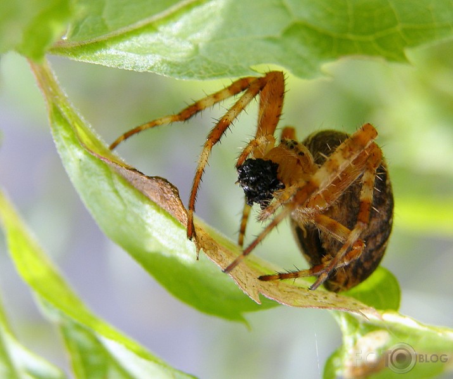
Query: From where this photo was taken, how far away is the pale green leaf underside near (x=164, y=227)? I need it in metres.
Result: About 0.048 m
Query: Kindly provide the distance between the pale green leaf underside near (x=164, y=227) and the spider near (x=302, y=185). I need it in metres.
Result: About 0.010 m
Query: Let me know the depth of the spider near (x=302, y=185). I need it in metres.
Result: About 0.052 m
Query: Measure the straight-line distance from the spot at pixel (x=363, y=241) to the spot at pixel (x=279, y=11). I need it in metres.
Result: About 0.017 m
